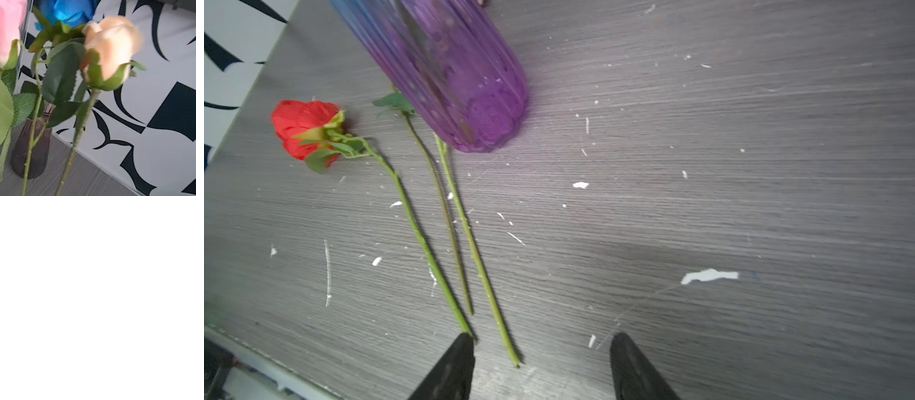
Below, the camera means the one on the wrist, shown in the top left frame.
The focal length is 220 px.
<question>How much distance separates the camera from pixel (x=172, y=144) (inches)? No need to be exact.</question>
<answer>About 27 inches</answer>
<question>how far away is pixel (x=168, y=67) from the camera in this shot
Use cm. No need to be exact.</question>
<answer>About 64 centimetres</answer>
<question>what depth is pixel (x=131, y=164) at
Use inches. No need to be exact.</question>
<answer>About 30 inches</answer>
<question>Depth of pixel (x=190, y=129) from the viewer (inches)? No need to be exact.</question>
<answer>About 26 inches</answer>
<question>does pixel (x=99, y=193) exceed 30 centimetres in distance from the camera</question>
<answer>Yep</answer>
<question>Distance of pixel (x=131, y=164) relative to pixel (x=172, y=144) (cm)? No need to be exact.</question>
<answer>About 13 centimetres</answer>
